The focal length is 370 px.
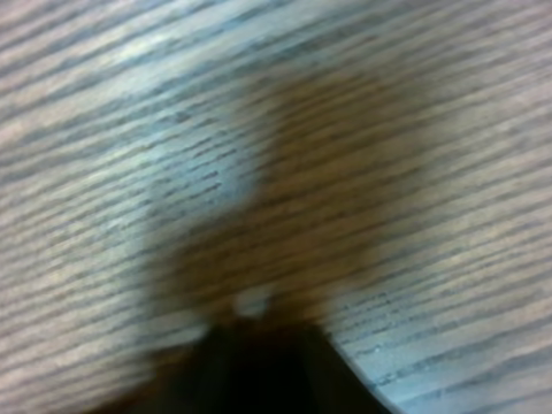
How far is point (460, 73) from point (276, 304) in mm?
70

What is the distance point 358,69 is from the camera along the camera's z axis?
0.274 ft

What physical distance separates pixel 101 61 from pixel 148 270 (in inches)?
2.05

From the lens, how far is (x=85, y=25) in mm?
82

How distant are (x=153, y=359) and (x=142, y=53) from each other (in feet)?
0.26

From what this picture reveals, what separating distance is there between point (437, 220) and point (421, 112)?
0.03 m

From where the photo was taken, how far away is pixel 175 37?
0.271 ft

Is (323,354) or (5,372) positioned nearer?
(323,354)

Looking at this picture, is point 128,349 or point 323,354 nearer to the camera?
point 323,354

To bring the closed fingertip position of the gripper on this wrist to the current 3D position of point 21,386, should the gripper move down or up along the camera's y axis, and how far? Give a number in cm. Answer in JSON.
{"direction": "down", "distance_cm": 1.8}

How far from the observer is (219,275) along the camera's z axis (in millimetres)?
96

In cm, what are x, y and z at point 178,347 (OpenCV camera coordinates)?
(-2.7, 3.8, 10.1)

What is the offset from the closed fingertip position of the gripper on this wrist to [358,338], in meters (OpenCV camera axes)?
(0.025, 0.000, 0.004)

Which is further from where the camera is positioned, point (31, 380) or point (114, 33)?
point (31, 380)

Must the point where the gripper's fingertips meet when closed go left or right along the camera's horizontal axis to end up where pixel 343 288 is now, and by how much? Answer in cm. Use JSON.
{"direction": "right", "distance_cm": 2.0}

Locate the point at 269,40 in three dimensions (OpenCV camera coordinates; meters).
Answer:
(-0.001, -0.037, 0.083)

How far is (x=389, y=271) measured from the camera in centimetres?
9.4

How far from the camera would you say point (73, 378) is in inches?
4.11

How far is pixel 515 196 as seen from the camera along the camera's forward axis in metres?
0.09

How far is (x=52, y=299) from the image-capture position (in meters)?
0.10

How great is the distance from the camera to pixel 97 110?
0.09 metres

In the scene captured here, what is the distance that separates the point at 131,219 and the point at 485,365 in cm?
10.0

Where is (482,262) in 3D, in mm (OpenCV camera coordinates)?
(51, 14, 94)

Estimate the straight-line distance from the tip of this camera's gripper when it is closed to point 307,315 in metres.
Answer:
0.01

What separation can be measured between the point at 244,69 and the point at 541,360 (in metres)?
0.11
